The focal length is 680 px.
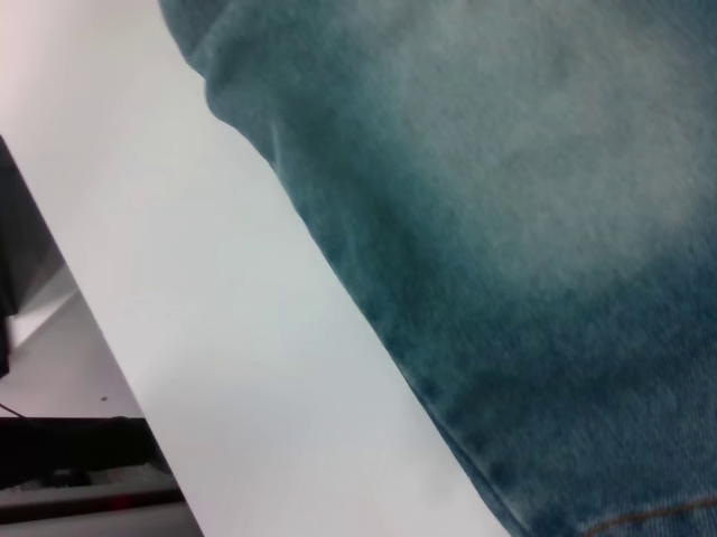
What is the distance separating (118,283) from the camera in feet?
1.086

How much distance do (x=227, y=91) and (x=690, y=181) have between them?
0.190 m

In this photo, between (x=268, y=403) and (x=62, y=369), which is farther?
(x=62, y=369)

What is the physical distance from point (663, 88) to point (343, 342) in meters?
0.139

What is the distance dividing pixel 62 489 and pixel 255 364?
1.358ft

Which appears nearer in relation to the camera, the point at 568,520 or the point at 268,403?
the point at 568,520

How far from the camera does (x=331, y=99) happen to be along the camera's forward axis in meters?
0.273

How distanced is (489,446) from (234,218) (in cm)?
15.0

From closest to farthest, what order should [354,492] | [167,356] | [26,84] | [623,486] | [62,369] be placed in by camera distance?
[623,486], [354,492], [167,356], [26,84], [62,369]

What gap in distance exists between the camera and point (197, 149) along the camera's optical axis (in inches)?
12.55

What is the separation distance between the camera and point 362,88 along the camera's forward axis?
0.880 ft

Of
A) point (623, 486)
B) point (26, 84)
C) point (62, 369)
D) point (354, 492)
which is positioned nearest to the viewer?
point (623, 486)

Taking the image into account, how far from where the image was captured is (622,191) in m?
0.213

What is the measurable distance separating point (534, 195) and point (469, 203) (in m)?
0.023

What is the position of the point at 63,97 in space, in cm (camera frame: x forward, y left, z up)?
(38.3, 16.9, 9.6)

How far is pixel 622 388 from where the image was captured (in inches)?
7.91

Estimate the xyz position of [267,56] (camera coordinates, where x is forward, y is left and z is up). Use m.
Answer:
(0.289, 0.042, 0.091)

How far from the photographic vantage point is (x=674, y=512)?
7.41 inches

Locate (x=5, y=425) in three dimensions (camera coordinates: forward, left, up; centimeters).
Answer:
(88.2, 46.5, -20.1)

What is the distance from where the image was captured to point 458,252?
0.235 metres

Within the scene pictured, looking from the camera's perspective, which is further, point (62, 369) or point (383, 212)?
point (62, 369)

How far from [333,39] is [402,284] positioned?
110mm

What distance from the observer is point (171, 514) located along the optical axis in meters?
0.634
